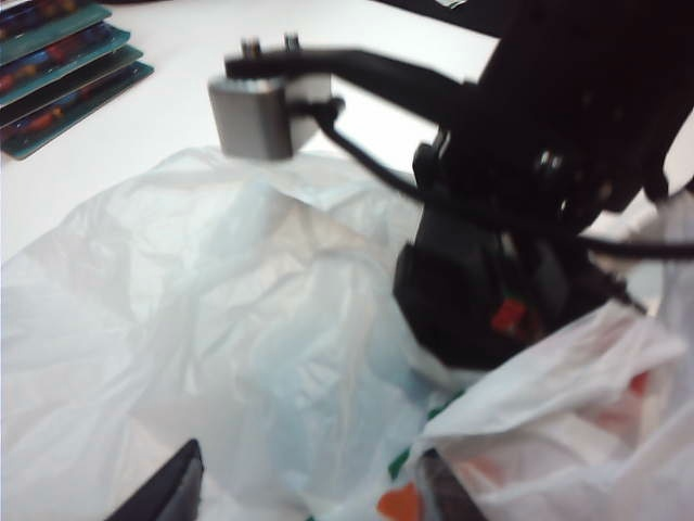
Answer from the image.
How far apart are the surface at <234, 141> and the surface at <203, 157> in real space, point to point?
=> ~21.1 cm
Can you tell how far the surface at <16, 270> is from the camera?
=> ~27.9 cm
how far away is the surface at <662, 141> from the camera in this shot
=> ~13.5 cm
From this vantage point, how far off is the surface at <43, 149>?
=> ~34.0 cm
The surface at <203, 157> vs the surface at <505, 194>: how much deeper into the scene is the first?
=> ~19.7 cm
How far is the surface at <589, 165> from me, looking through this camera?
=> ~13.5 cm
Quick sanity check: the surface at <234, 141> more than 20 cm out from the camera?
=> No
